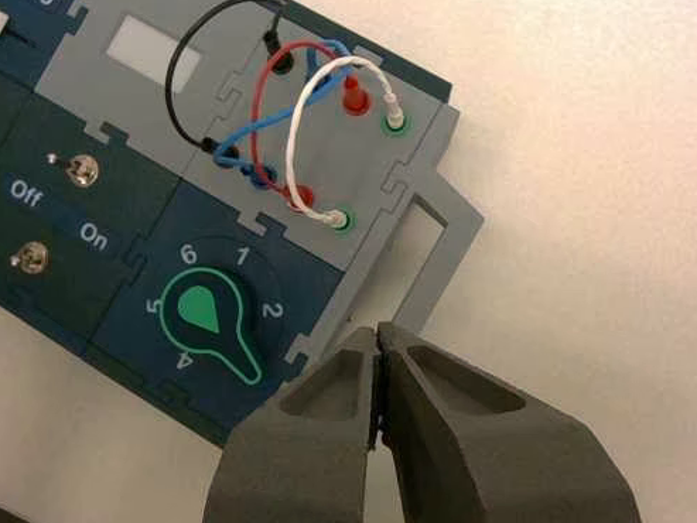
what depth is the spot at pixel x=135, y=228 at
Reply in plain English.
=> In this image, the depth of the spot at pixel x=135, y=228 is roughly 30.6 cm.
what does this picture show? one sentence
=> A closed dark gripper is over a pale surface next to a blue and grey panel that has a green-outlined dial, toggle switches and several plugged-in wires.
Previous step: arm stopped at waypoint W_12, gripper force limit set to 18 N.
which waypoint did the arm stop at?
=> Waypoint W_12
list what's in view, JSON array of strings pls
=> ["gripper jaws", "rotary dial with numbers", "two toggle switches", "black wire", "red wire", "blue wire", "white wire", "grey side handle", "panel", "pale surface"]
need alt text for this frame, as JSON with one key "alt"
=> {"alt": "Dark gripper jaws in front of a panel with a numbered rotary dial, toggle switches and coloured plug-in wires"}
